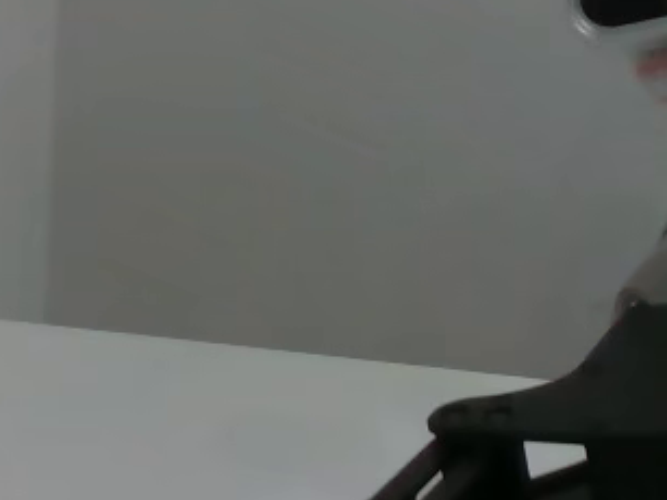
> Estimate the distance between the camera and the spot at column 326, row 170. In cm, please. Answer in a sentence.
Its depth is about 112.9 cm.
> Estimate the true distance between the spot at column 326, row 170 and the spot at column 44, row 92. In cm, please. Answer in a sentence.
It's about 24.5 cm.
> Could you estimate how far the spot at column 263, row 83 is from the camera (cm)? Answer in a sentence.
The spot at column 263, row 83 sits about 110.5 cm away.
